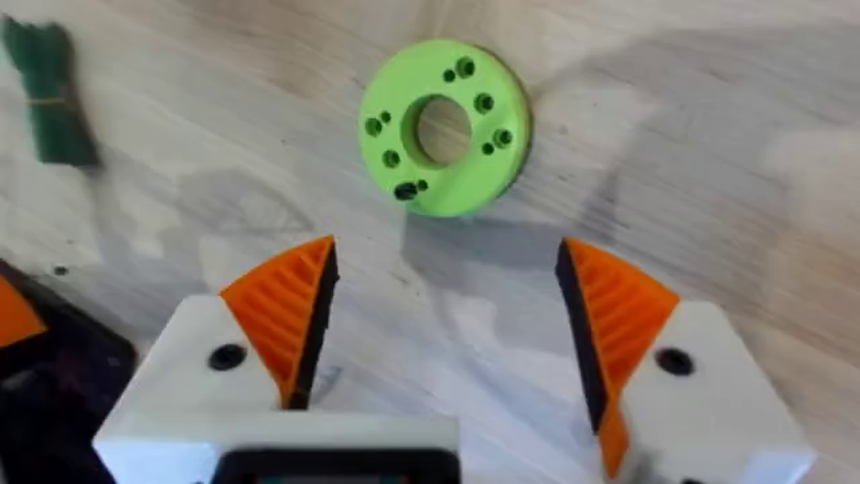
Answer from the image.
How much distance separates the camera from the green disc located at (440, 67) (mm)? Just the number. 241
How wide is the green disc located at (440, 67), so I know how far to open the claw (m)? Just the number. 0.089
